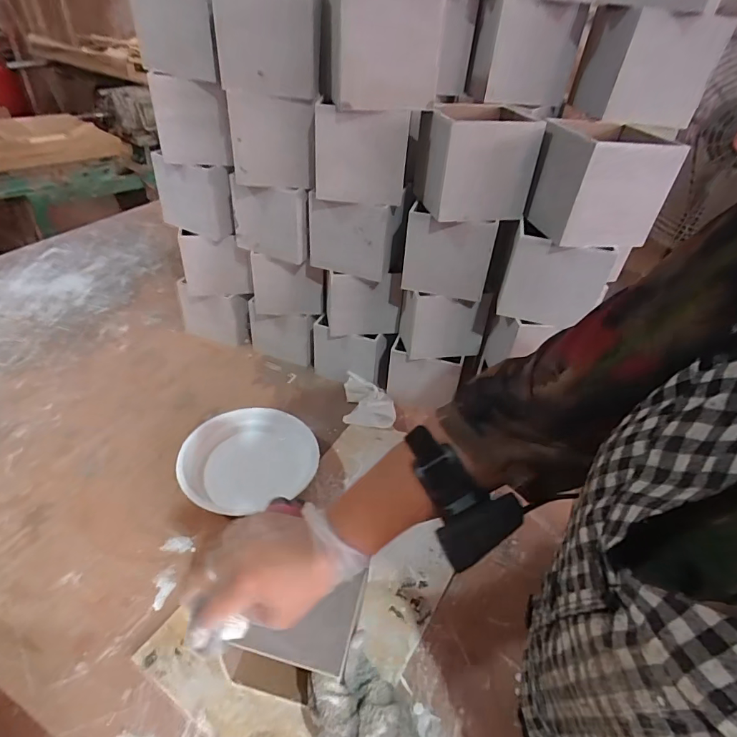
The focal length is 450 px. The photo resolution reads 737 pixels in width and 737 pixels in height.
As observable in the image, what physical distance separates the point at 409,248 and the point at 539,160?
7.09 inches

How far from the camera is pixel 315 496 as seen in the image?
600mm

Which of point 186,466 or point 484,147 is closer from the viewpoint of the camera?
point 484,147

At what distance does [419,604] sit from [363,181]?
512mm

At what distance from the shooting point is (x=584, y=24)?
54.9 centimetres

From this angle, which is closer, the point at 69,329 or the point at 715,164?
the point at 715,164

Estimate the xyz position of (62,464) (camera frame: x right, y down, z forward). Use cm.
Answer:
(-41.9, 13.2, 61.7)

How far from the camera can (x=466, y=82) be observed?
620 mm

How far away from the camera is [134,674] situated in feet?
1.460

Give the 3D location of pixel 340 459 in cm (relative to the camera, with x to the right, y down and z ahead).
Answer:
(-4.1, 13.2, 65.3)

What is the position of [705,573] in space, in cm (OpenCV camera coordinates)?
(14.5, 8.8, 19.3)

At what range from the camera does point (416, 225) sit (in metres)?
0.574

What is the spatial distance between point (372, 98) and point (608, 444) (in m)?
0.442

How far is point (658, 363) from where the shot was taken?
26.7 centimetres

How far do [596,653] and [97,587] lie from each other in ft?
1.675

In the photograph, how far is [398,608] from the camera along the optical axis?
50.5 centimetres

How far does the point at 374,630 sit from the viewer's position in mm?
485

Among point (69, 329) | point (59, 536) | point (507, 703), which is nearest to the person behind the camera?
point (507, 703)

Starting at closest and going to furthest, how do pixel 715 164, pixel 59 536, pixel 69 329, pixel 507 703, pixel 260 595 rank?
pixel 260 595, pixel 507 703, pixel 715 164, pixel 59 536, pixel 69 329

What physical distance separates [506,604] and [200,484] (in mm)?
391

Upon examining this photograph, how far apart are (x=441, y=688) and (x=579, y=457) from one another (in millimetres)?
288

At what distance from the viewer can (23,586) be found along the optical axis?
1.624 feet

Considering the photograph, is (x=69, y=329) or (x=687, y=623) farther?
(x=69, y=329)
